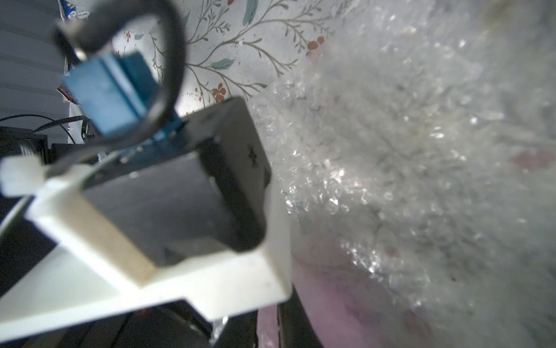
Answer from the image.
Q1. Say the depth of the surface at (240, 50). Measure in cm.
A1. I'd estimate 15.1 cm.

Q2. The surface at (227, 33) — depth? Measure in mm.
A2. The depth is 159 mm.

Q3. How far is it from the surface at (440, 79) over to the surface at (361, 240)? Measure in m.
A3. ~0.080 m

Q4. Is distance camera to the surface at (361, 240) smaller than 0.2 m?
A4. Yes.

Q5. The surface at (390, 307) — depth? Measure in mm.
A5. 102 mm, roughly.

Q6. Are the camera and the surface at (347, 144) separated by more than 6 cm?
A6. Yes.

